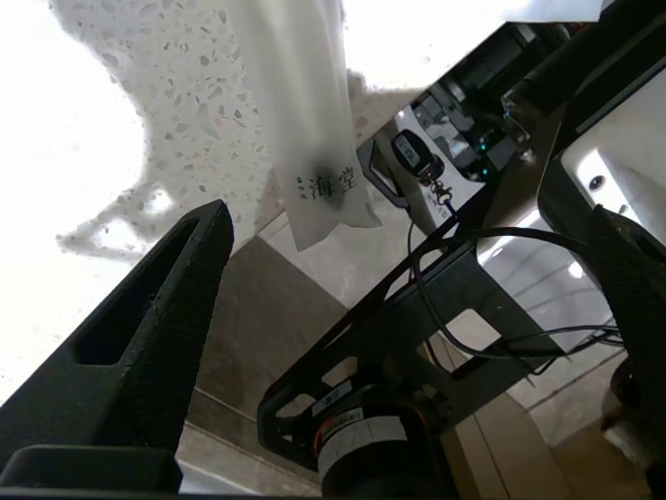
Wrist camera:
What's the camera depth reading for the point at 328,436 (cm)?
It's about 36.3 cm away.
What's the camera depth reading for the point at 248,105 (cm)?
It's about 18.3 cm away.
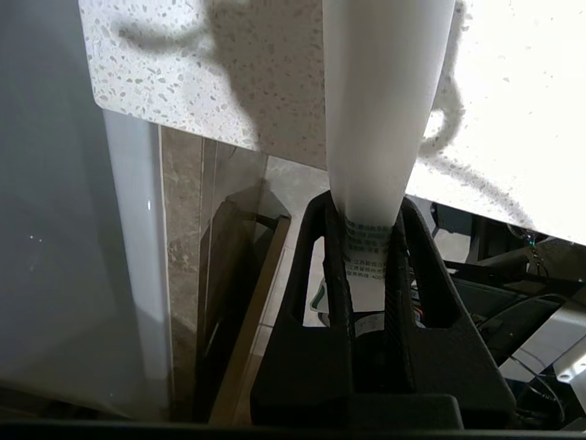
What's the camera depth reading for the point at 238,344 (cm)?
It's about 106.8 cm away.
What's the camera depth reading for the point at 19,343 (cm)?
It's about 125.2 cm away.
